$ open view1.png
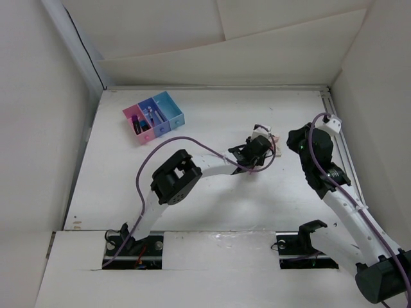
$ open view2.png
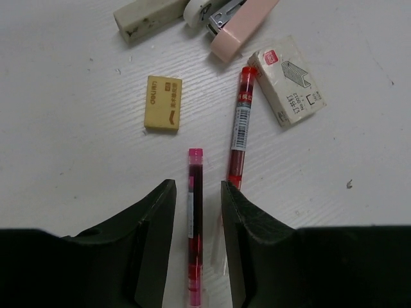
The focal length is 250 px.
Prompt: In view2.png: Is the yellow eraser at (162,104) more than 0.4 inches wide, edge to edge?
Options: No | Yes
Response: Yes

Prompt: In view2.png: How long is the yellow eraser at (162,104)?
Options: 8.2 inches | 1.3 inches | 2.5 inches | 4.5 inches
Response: 1.3 inches

